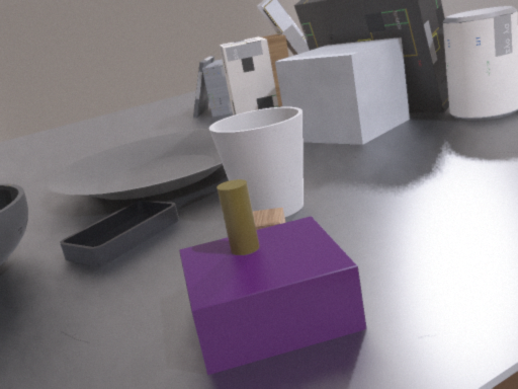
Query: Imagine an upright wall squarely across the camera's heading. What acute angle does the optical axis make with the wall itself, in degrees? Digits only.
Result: 71
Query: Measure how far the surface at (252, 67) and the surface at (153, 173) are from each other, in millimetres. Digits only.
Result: 177
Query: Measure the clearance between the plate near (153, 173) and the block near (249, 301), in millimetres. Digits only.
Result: 200
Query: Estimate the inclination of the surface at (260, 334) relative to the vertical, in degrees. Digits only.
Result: 0
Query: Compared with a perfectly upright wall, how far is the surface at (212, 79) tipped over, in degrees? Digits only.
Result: 0
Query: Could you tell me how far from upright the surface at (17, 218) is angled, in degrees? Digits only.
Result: 8
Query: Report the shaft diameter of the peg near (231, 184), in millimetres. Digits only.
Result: 16
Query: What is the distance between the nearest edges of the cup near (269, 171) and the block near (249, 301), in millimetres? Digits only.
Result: 94
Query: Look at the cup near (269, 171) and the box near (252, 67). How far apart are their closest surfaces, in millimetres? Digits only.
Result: 213
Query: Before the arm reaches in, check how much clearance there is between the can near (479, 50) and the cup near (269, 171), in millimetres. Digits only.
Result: 236
